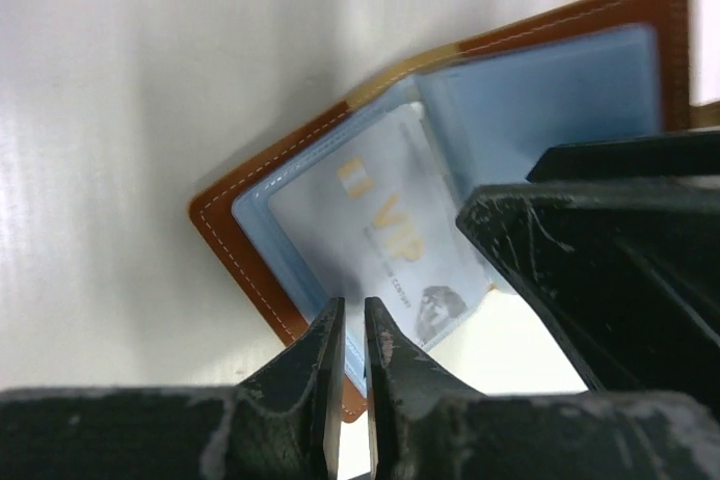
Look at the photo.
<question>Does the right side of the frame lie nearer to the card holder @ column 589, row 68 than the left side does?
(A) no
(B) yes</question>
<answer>(B) yes</answer>
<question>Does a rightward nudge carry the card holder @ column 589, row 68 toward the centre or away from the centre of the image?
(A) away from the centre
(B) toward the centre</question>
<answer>(A) away from the centre</answer>
